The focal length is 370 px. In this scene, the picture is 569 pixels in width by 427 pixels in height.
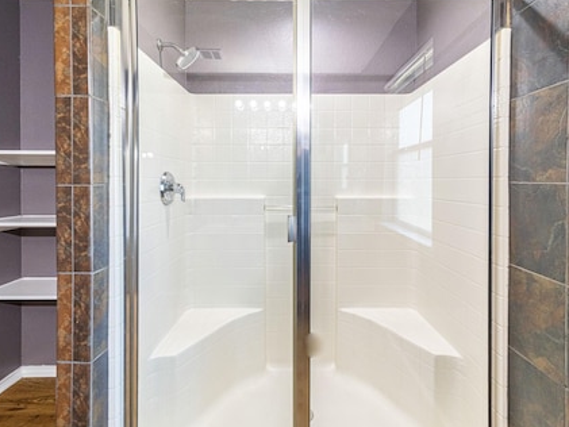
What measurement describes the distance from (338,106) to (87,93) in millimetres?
1223

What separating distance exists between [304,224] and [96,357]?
2.87 ft

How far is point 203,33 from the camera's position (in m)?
1.74

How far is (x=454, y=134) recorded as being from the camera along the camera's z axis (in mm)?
1627

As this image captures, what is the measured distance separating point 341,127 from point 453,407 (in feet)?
4.52

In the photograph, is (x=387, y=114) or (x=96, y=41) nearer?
(x=96, y=41)

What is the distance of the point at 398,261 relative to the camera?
2041 millimetres

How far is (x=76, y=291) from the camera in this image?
1.25m

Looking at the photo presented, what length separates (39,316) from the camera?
2396 millimetres

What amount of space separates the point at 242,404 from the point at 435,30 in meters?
1.95

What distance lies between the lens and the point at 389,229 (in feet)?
6.72

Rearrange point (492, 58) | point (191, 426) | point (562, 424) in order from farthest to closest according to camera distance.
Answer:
point (191, 426) → point (492, 58) → point (562, 424)

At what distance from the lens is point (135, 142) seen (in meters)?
1.44

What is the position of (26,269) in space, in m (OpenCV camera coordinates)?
(-1.62, 0.34, 2.37)

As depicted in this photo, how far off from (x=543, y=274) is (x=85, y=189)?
150cm

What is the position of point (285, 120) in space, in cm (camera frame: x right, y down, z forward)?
(1, -45, 174)

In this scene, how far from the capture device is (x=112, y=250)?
1.38 metres

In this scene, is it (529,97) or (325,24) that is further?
(325,24)

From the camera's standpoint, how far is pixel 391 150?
198cm

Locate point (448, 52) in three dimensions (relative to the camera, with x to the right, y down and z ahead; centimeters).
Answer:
(76, -75, 166)

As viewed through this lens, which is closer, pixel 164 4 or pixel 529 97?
pixel 529 97

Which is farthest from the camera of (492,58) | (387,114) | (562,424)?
(387,114)

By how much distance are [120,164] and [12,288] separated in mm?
1387
